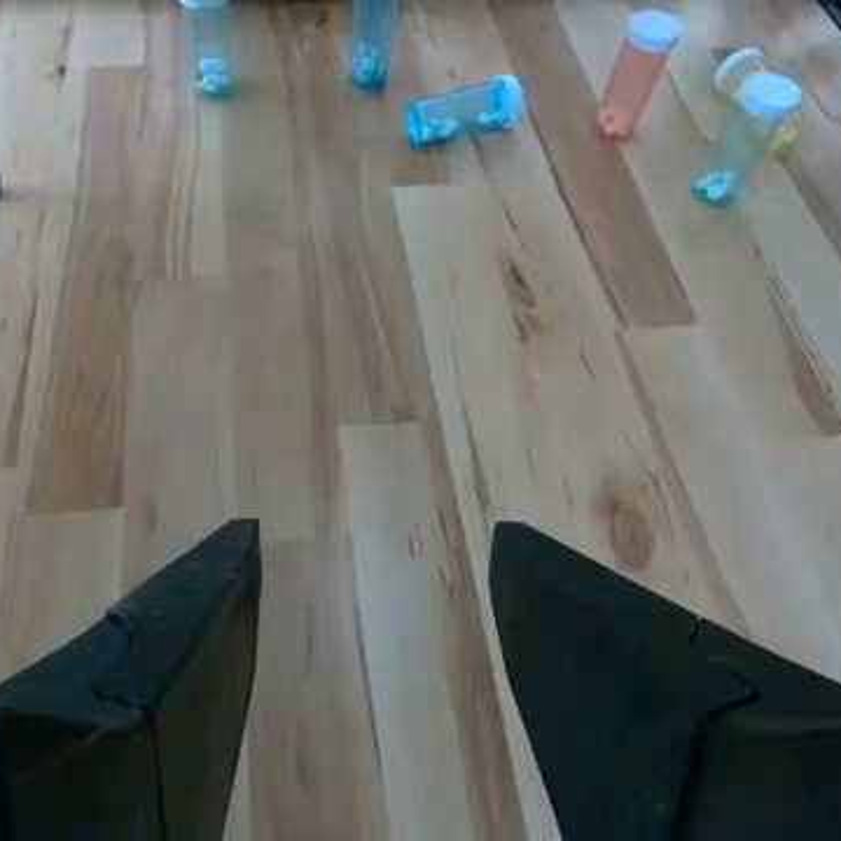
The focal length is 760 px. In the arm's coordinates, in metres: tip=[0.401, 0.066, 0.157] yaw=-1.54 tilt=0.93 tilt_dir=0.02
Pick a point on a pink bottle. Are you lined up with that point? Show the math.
Pink bottle: pixel (650, 57)
Where the gripper would land if lowered straight down: (348, 764)
Gap right in the image ≈ 0.157 m
Gap up in the image ≈ 0.317 m
Image right, in the arm's axes = (cos(yaw), sin(yaw)) = (cos(-1.54), sin(-1.54)) = (0.031, -1.000)
Image up, in the arm's axes = (-sin(yaw), cos(yaw)) = (1.000, 0.031)
Move = gap right × image right + gap up × image up = 0.157 × (0.031, -1.000) + 0.317 × (1.000, 0.031) = (0.322, -0.147) m
Target = tip + move = (0.401, 0.066) + (0.322, -0.147) = (0.723, -0.081) m
Distance to move = √(0.322² + (-0.147)²) = 0.354 m
Lined up (within 0.02 m)? 0.354 ≥ 0.02, so no
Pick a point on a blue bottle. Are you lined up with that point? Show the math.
Blue bottle: pixel (374, 38)
Where the gripper would land if lowered straight down: (348, 764)
Gap right in the image ≈ 0.022 m
Gap up in the image ≈ 0.362 m
Image right, in the arm's axes = (cos(yaw), sin(yaw)) = (cos(-1.54), sin(-1.54)) = (0.031, -1.000)
Image up, in the arm's axes = (-sin(yaw), cos(yaw)) = (1.000, 0.031)
Move = gap right × image right + gap up × image up = 0.022 × (0.031, -1.000) + 0.362 × (1.000, 0.031) = (0.363, -0.011) m
Target = tip + move = (0.401, 0.066) + (0.363, -0.011) = (0.764, 0.055) m
Distance to move = √(0.363² + (-0.011)²) = 0.363 m
Lined up (within 0.02 m)? 0.363 ≥ 0.02, so no
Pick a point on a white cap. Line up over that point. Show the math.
White cap: pixel (769, 96)
Where the gripper would land if lowered straight down: (348, 764)
Gap right in the image ≈ 0.200 m
Gap up in the image ≈ 0.274 m
Image right, in the arm's axes = (cos(yaw), sin(yaw)) = (cos(-1.54), sin(-1.54)) = (0.031, -1.000)
Image up, in the arm's axes = (-sin(yaw), cos(yaw)) = (1.000, 0.031)
Move = gap right × image right + gap up × image up = 0.200 × (0.031, -1.000) + 0.274 × (1.000, 0.031) = (0.280, -0.192) m
Target = tip + move = (0.401, 0.066) + (0.280, -0.192) = (0.681, -0.126) m
Distance to move = √(0.280² + (-0.192)²) = 0.340 m
Lined up before the move (within 0.02 m)? 0.340 ≥ 0.02, so no
